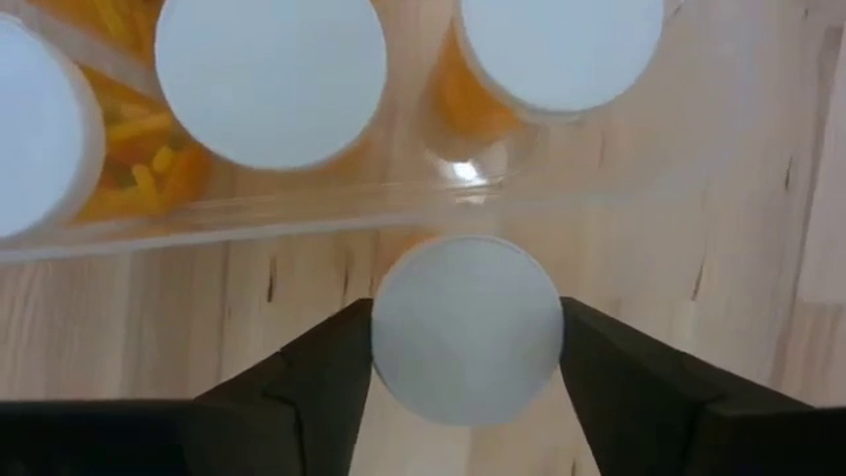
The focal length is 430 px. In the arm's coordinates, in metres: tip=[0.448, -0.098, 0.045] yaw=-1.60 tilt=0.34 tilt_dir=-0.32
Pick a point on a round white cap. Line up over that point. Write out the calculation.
Round white cap: at (50, 117)
Going straight down, the gripper lands at: (465, 312)
Gap right in the picture ≈ -0.085 m
Gap up in the picture ≈ 0.044 m
Picture right, in the arm's axes = (cos(yaw), sin(yaw)) = (cos(-1.60), sin(-1.60)) = (-0.029, -1.000)
Picture up, in the arm's axes = (-sin(yaw), cos(yaw)) = (1.000, -0.029)
Move = gap right · picture right + gap up · picture up = -0.085 · (-0.029, -1.000) + 0.044 · (1.000, -0.029) = (0.046, 0.084) m
New position = tip + move = (0.448, -0.098) + (0.046, 0.084) = (0.494, -0.014) m
Length of the move = √(0.046² + 0.084²) = 0.096 m
Lined up to begin with (within 0.02 m)? 0.096 ≥ 0.02, so no
